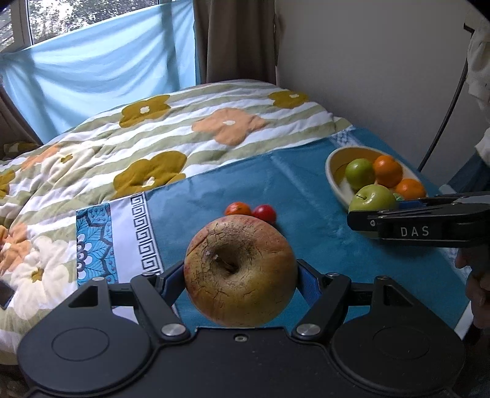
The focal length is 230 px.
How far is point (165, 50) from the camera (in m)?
1.13
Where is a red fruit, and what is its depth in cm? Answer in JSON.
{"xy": [262, 212], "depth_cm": 29.6}
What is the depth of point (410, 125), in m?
0.72
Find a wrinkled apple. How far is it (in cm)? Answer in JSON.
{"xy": [240, 268], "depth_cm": 11.6}
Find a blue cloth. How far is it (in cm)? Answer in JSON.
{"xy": [109, 64], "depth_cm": 100.6}
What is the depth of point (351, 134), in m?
0.47
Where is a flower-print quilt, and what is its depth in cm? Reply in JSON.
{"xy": [147, 144], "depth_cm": 77.7}
